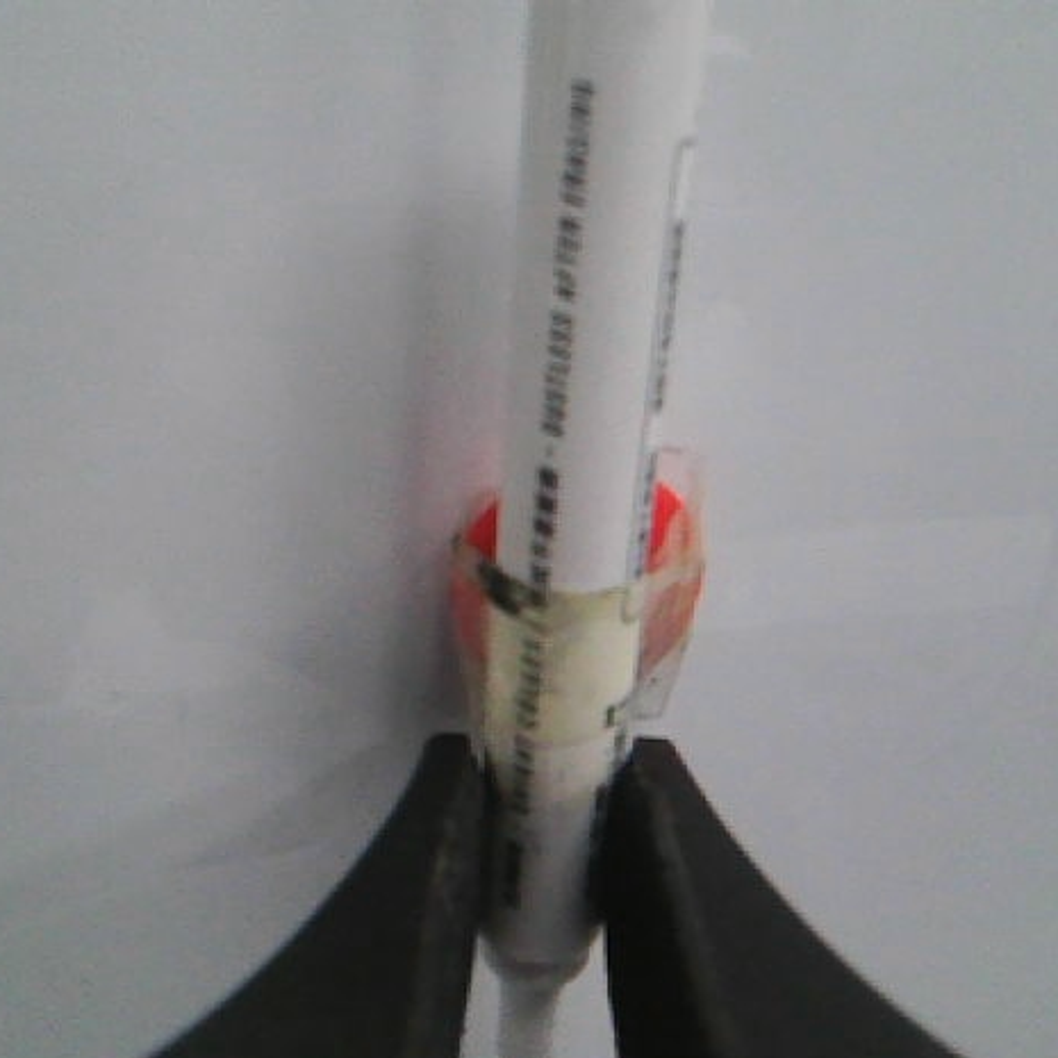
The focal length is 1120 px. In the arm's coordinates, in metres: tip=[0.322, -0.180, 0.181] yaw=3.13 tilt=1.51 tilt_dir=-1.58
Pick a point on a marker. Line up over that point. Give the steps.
Marker: at (610, 92)
Where the gripper would land: (550, 819)
Offset right in the picture ≈ 0.002 m
Offset up in the picture ≈ -0.004 m
Picture right, in the arm's axes = (cos(yaw), sin(yaw)) = (cos(3.13), sin(3.13)) = (-1.000, 0.012)
Picture up, in the arm's axes = (-sin(yaw), cos(yaw)) = (-0.012, -1.000)
Move = offset right × picture right + offset up × picture up = 0.002 × (-1.000, 0.012) + (-0.004) × (-0.012, -1.000) = (-0.002, 0.004) m
New position = tip + move = (0.322, -0.180) + (-0.002, 0.004) = (0.320, -0.176) m
Distance to move = √((-0.002)² + 0.004²) = 0.004 m
Already lined up (within 0.02 m)? 0.004 < 0.02, so yes
